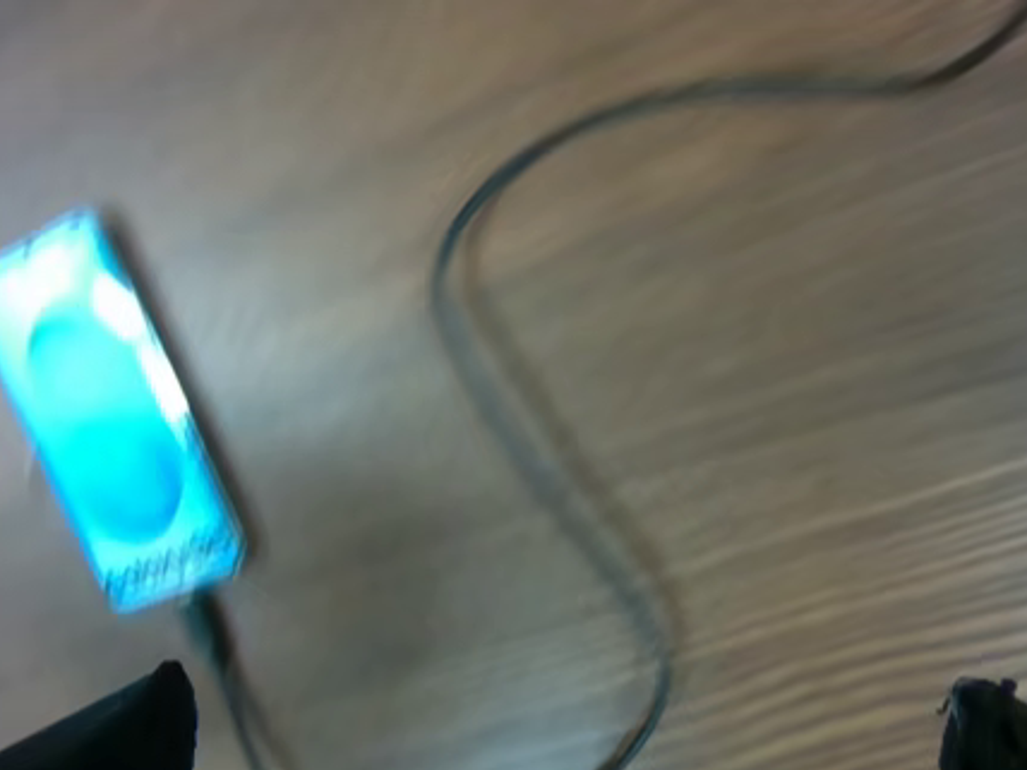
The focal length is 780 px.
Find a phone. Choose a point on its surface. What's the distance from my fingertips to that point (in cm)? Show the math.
Where the fingertips would meet: at (569, 715), depth ~ 9.5 cm
Phone: at (53, 298), depth ~ 29.4 cm
Ahead = object depth - fingertip depth = 29.4 - 9.5 = 19.9 cm
Right of the fingertips ~ -19.7 cm
Down from the fingertips ~ -8.5 cm
Straight-line distance = sqrt(ahead**2 + right**2 + down**2) = sqrt(19.9**2 + (-19.7)**2 + (-8.5)**2) = 29.3 cm
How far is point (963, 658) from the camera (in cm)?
26.4
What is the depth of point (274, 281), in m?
0.285
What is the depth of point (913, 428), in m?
0.254
